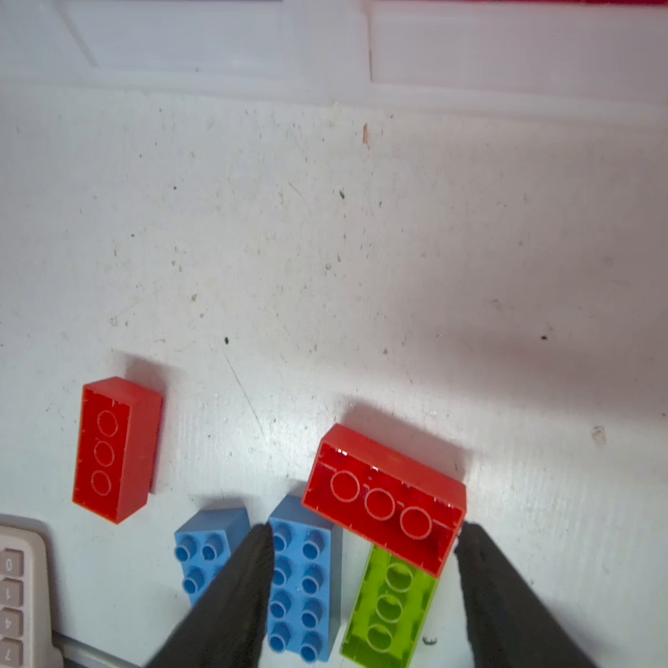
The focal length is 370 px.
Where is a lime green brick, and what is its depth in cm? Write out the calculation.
Pixel: (394, 597)
Opposite edges: (356, 602), (422, 623)
Span in pixels = sqrt((422 - 356)**2 + (623 - 602)**2) = 69 px
Actual span ~ 3.2 cm
Depth = focal length * actual span / span in pixels = 370 * 3.2 / 69 = 17.2 cm
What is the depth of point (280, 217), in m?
0.178
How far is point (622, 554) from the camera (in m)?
0.154
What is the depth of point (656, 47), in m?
0.100
